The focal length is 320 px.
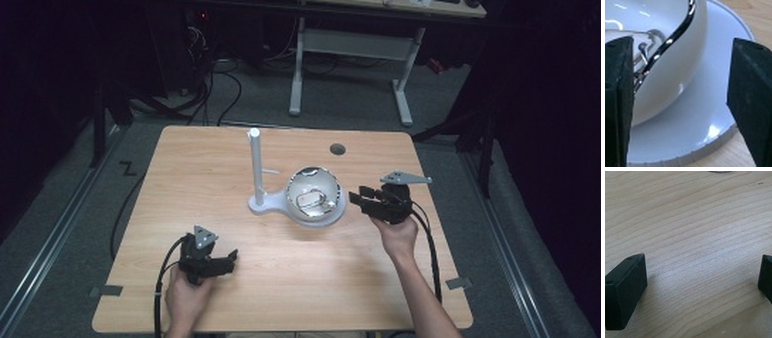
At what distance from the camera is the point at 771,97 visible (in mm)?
80

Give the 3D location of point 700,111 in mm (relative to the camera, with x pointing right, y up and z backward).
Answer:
(7, -18, -219)

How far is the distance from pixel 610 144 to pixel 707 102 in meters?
0.15

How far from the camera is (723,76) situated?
234mm

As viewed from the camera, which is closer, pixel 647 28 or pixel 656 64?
pixel 656 64

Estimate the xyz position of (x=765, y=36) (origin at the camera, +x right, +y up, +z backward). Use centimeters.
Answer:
(6.4, 3.9, -27.0)

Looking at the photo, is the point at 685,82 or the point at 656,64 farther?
the point at 685,82

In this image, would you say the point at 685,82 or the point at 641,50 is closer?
the point at 685,82

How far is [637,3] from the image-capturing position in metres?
0.23

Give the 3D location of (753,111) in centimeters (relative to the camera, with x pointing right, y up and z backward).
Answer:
(1.8, -0.8, -9.2)

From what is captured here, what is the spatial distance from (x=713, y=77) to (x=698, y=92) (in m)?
0.02

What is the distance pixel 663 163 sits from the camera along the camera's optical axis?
0.20 m

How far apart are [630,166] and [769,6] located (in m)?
0.19

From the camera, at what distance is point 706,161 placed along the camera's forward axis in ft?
0.70

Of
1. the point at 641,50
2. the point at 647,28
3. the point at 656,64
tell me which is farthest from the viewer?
the point at 647,28

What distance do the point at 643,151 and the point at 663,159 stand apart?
14mm

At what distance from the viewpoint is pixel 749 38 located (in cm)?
25.3

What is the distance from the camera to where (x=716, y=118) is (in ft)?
0.70

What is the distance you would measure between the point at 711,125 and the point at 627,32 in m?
0.09

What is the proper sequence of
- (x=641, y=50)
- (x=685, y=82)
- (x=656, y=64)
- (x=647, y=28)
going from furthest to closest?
(x=647, y=28)
(x=641, y=50)
(x=685, y=82)
(x=656, y=64)

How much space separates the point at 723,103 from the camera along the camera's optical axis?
0.22m

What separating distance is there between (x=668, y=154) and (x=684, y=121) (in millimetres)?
25

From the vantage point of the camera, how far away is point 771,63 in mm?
92
